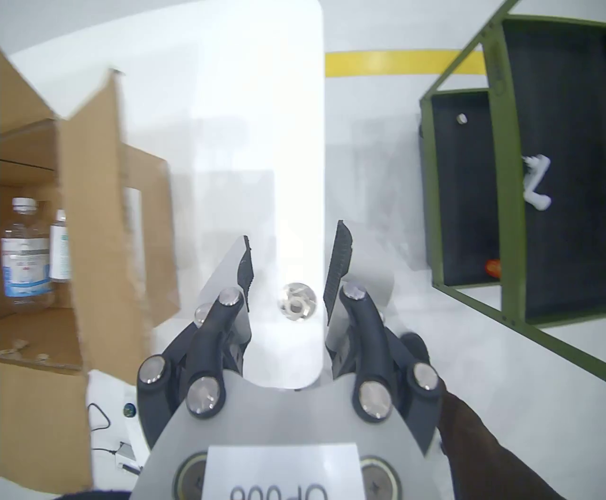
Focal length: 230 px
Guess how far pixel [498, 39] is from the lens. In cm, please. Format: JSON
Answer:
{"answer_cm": 39.7}
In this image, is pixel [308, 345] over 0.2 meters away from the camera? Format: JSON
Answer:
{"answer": true}
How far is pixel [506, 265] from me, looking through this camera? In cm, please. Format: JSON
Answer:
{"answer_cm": 46.4}
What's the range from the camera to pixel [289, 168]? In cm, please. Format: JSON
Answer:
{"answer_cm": 32.0}
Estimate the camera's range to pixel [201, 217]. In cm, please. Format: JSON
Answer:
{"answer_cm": 34.1}
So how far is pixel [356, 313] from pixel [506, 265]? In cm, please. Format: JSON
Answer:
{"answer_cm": 58.8}
